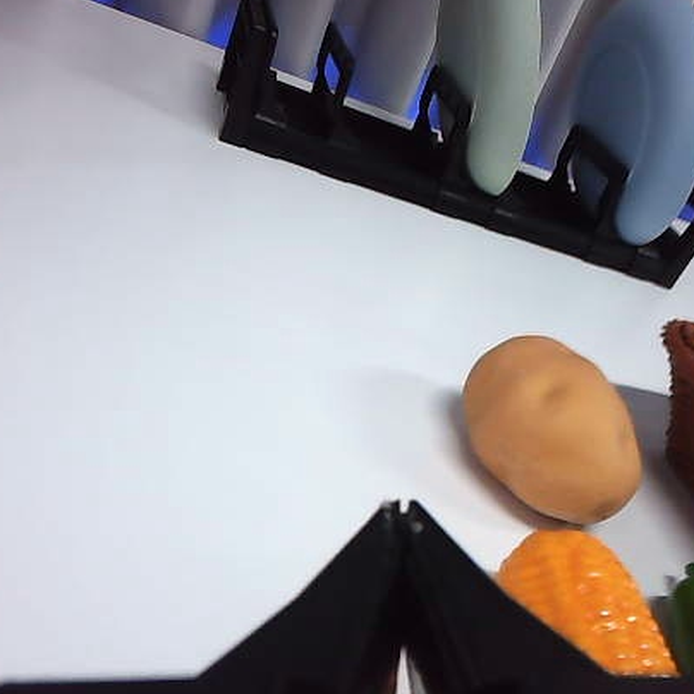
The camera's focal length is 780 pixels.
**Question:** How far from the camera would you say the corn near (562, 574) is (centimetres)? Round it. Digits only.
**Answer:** 24

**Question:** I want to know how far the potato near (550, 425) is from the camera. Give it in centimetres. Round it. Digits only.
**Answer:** 30

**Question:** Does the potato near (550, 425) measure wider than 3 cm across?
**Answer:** yes

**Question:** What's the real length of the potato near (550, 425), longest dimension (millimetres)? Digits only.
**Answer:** 86

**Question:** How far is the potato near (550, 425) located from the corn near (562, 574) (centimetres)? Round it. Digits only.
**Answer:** 8

